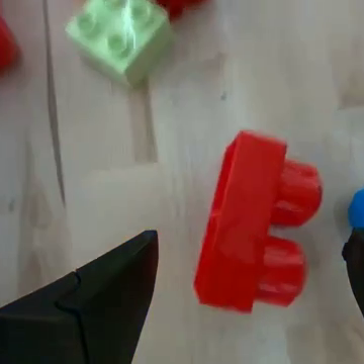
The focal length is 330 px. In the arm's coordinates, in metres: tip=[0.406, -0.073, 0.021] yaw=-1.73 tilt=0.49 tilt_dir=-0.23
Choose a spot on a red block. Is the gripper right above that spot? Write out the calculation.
Red block: pixel (254, 224)
Where the gripper would land: (249, 241)
Gap right in the picture ~ 0.002 m
Gap up in the picture ~ 0.006 m
Picture right, in the arm's axes = (cos(yaw), sin(yaw)) = (cos(-1.73), sin(-1.73)) = (-0.159, -0.987)
Picture up, in the arm's axes = (-sin(yaw), cos(yaw)) = (0.987, -0.159)
Move = gap right * picture right + gap up * picture up = 0.002 * (-0.159, -0.987) + 0.006 * (0.987, -0.159) = (0.006, -0.003) m
Goal = tip + move = (0.406, -0.073) + (0.006, -0.003) = (0.412, -0.076) m
Length of the move = sqrt(0.006**2 + (-0.003)**2) = 0.007 m
Lined up (within 0.02 m)? 0.007 < 0.02, so yes
